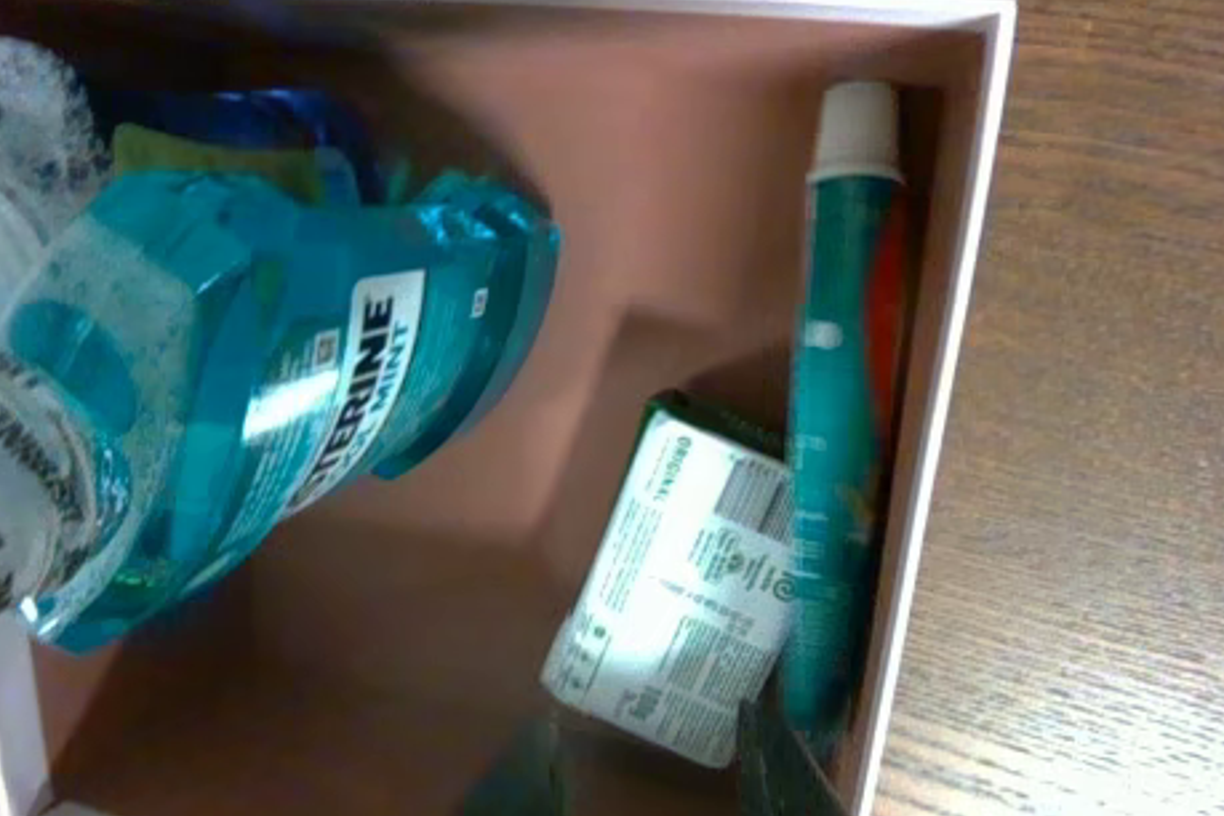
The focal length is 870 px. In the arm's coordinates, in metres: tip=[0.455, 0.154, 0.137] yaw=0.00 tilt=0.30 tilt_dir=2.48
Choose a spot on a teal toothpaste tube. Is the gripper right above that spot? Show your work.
Teal toothpaste tube: pixel (841, 420)
Spot straight below the gripper: (745, 471)
Error right in the picture ≈ 0.021 m
Error up in the picture ≈ 0.017 m
Picture right, in the arm's axes = (cos(yaw), sin(yaw)) = (cos(0.00), sin(0.00)) = (1.000, 0.000)
Picture up, in the arm's axes = (-sin(yaw), cos(yaw)) = (0.000, 1.000)
Move = error right × picture right + error up × picture up = 0.021 × (1.000, 0.000) + 0.017 × (0.000, 1.000) = (0.021, 0.017) m
New position = tip + move = (0.455, 0.154) + (0.021, 0.017) = (0.476, 0.171) m
Distance to move = √(0.021² + 0.017²) = 0.027 m
Lined up (within 0.02 m)? 0.027 ≥ 0.02, so no
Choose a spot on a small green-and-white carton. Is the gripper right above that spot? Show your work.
Small green-and-white carton: pixel (676, 590)
Spot straight below the gripper: (745, 471)
Error right in the picture ≈ -0.016 m
Error up in the picture ≈ -0.032 m
Picture right, in the arm's axes = (cos(yaw), sin(yaw)) = (cos(0.00), sin(0.00)) = (1.000, 0.000)
Picture up, in the arm's axes = (-sin(yaw), cos(yaw)) = (0.000, 1.000)
Move = error right × picture right + error up × picture up = -0.016 × (1.000, 0.000) + (-0.032) × (0.000, 1.000) = (-0.016, -0.032) m
New position = tip + move = (0.455, 0.154) + (-0.016, -0.032) = (0.439, 0.122) m
Distance to move = √((-0.016)² + (-0.032)²) = 0.036 m
Lined up (within 0.02 m)? 0.036 ≥ 0.02, so no
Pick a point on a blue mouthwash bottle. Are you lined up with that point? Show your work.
Blue mouthwash bottle: pixel (289, 388)
Spot straight below the gripper: (745, 471)
Error right in the picture ≈ -0.057 m
Error up in the picture ≈ 0.034 m
Picture right, in the arm's axes = (cos(yaw), sin(yaw)) = (cos(0.00), sin(0.00)) = (1.000, 0.000)
Picture up, in the arm's axes = (-sin(yaw), cos(yaw)) = (0.000, 1.000)
Move = error right × picture right + error up × picture up = -0.057 × (1.000, 0.000) + 0.034 × (0.000, 1.000) = (-0.057, 0.034) m
New position = tip + move = (0.455, 0.154) + (-0.057, 0.034) = (0.398, 0.188) m
Distance to move = √((-0.057)² + 0.034²) = 0.066 m
Lined up (within 0.02 m)? 0.066 ≥ 0.02, so no
